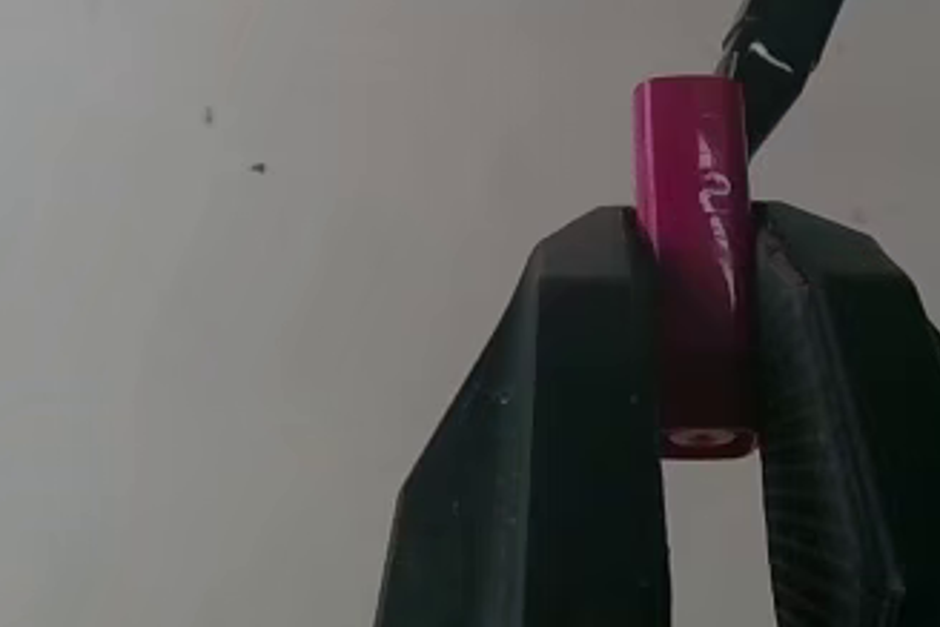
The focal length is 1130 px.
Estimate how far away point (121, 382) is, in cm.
17.1
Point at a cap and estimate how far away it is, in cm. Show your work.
Pixel: (689, 250)
Endpoints: (684, 75), (710, 455)
Size in pixels = √((710 - 684)² + (455 - 75)²) = 381 px
Real size ≈ 3.3 cm
Distance from the camera = focal length · real size / size in pixels = 1130 · 3.3 / 381 = 9.8 cm
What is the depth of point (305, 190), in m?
0.19
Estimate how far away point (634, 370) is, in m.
0.07
